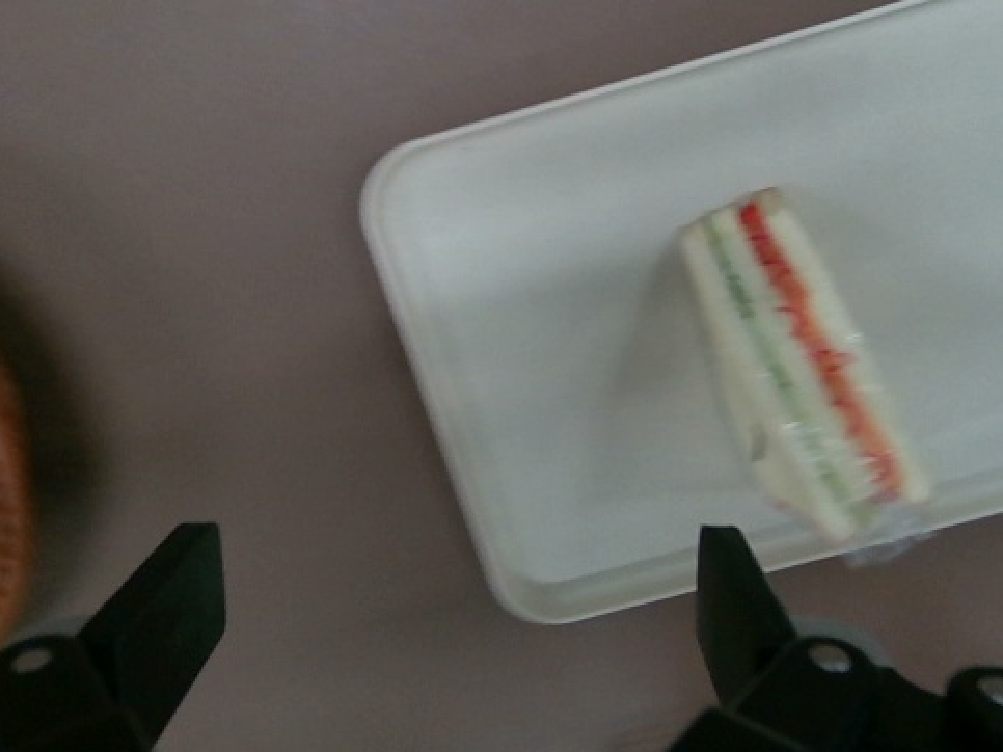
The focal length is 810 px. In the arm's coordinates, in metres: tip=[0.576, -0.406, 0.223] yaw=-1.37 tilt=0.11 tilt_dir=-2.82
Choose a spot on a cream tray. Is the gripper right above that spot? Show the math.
Cream tray: at (543, 287)
Where the gripper would land: (490, 260)
Gap right in the image: about 0.025 m
Gap up in the image: about -0.014 m
Image right, in the arm's axes = (cos(yaw), sin(yaw)) = (cos(-1.37), sin(-1.37)) = (0.199, -0.980)
Image up, in the arm's axes = (-sin(yaw), cos(yaw)) = (0.980, 0.199)
Move = gap right * image right + gap up * image up = 0.025 * (0.199, -0.980) + (-0.014) * (0.980, 0.199) = (-0.009, -0.027) m
Target = tip + move = (0.576, -0.406) + (-0.009, -0.027) = (0.567, -0.433) m
Distance to move = sqrt((-0.009)^2 + (-0.027)^2) = 0.028 m
Lined up (within 0.02 m)? 0.028 >= 0.02, so no
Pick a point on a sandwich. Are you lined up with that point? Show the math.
Sandwich: at (810, 370)
Where the gripper would land: (490, 260)
Gap right in the image: about 0.129 m
Gap up in the image: about -0.031 m
Image right, in the arm's axes = (cos(yaw), sin(yaw)) = (cos(-1.37), sin(-1.37)) = (0.199, -0.980)
Image up, in the arm's axes = (-sin(yaw), cos(yaw)) = (0.980, 0.199)
Move = gap right * image right + gap up * image up = 0.129 * (0.199, -0.980) + (-0.031) * (0.980, 0.199) = (-0.005, -0.133) m
Target = tip + move = (0.576, -0.406) + (-0.005, -0.133) = (0.571, -0.539) m
Distance to move = sqrt((-0.005)^2 + (-0.133)^2) = 0.133 m
Lined up (within 0.02 m)? 0.133 >= 0.02, so no
